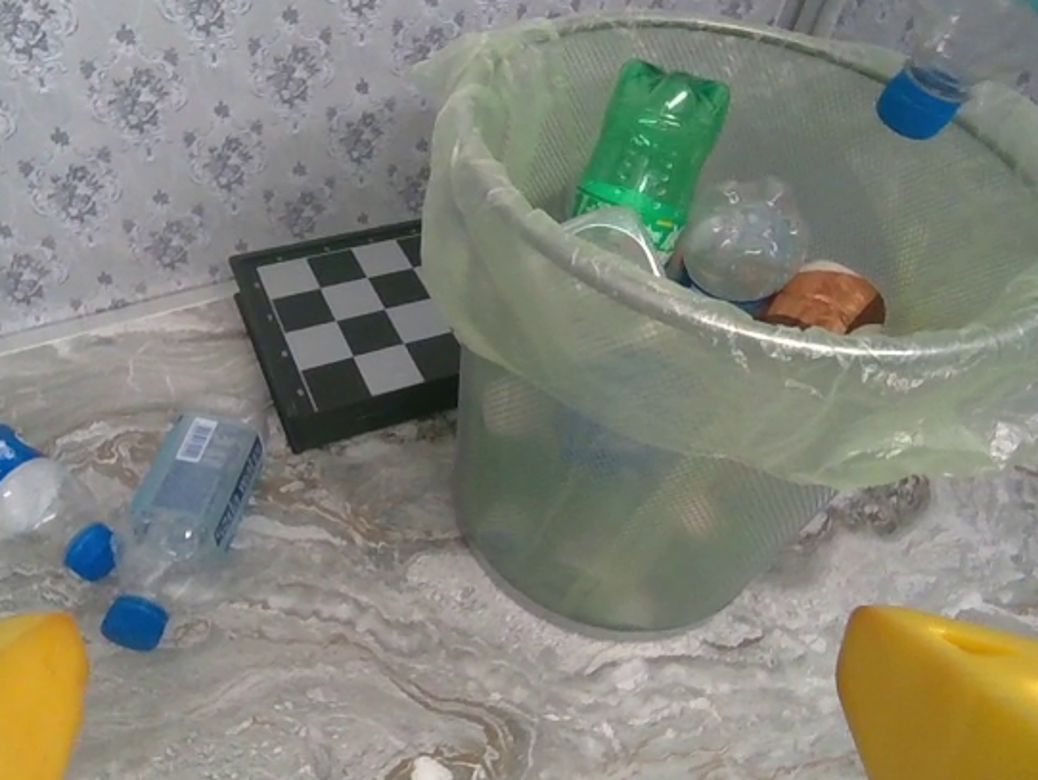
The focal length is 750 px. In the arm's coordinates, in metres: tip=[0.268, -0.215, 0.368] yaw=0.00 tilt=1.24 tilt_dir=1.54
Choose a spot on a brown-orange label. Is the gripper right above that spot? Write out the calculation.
Brown-orange label: pixel (822, 299)
Where the gripper would land: below the image
Error right in the image ≈ 0.206 m
Error up in the image ≈ 0.267 m
Image right, in the arm's axes = (cos(yaw), sin(yaw)) = (cos(0.00), sin(0.00)) = (1.000, 0.000)
Image up, in the arm's axes = (-sin(yaw), cos(yaw)) = (0.000, 1.000)
Move = error right × image right + error up × image up = 0.206 × (1.000, 0.000) + 0.267 × (0.000, 1.000) = (0.206, 0.267) m
New position = tip + move = (0.268, -0.215) + (0.206, 0.267) = (0.474, 0.052) m
Distance to move = √(0.206² + 0.267²) = 0.337 m
Lined up (within 0.02 m)? 0.337 ≥ 0.02, so no
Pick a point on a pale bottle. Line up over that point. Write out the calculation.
Pale bottle: pixel (745, 238)
Where the gripper would land: below the image
Error right in the image ≈ 0.157 m
Error up in the image ≈ 0.277 m
Image right, in the arm's axes = (cos(yaw), sin(yaw)) = (cos(0.00), sin(0.00)) = (1.000, 0.000)
Image up, in the arm's axes = (-sin(yaw), cos(yaw)) = (0.000, 1.000)
Move = error right × image right + error up × image up = 0.157 × (1.000, 0.000) + 0.277 × (0.000, 1.000) = (0.157, 0.277) m
New position = tip + move = (0.268, -0.215) + (0.157, 0.277) = (0.425, 0.062) m
Distance to move = √(0.157² + 0.277²) = 0.318 m
Lined up before moving (within 0.02 m)? 0.318 ≥ 0.02, so no
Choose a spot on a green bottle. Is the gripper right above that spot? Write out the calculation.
Green bottle: pixel (648, 140)
Where the gripper would land: below the image
Error right in the image ≈ 0.100 m
Error up in the image ≈ 0.297 m
Image right, in the arm's axes = (cos(yaw), sin(yaw)) = (cos(0.00), sin(0.00)) = (1.000, 0.000)
Image up, in the arm's axes = (-sin(yaw), cos(yaw)) = (0.000, 1.000)
Move = error right × image right + error up × image up = 0.100 × (1.000, 0.000) + 0.297 × (0.000, 1.000) = (0.100, 0.297) m
New position = tip + move = (0.268, -0.215) + (0.100, 0.297) = (0.368, 0.082) m
Distance to move = √(0.100² + 0.297²) = 0.313 m
Lined up (within 0.02 m)? 0.313 ≥ 0.02, so no
